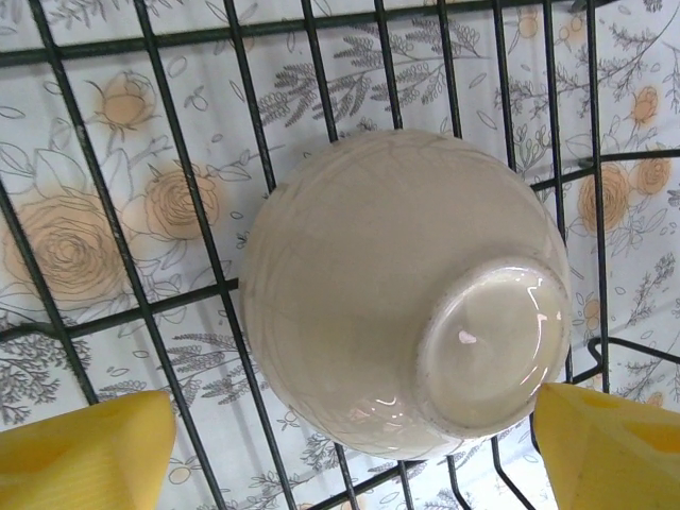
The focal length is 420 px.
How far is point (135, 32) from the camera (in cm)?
14.0
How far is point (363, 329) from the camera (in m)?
0.102
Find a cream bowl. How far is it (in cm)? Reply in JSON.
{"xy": [404, 291], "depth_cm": 9.9}
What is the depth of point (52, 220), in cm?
14.2
